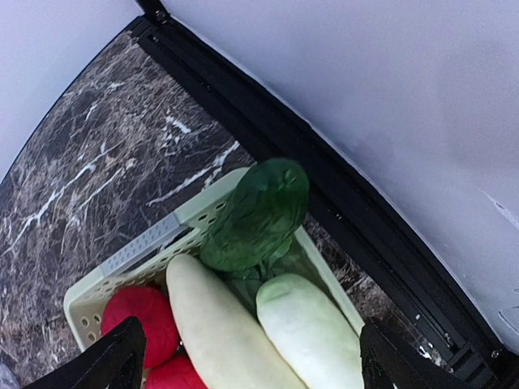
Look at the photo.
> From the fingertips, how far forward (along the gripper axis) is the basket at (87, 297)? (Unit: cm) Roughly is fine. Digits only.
8
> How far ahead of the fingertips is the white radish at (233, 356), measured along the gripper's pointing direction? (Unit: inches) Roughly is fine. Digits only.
2
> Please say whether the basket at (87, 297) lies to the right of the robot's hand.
no
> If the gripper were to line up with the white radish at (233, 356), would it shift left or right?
left
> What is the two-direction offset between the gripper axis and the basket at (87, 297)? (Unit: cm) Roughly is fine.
14 left / 8 down
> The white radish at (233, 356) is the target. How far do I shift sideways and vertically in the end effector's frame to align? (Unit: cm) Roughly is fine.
1 left / 9 down
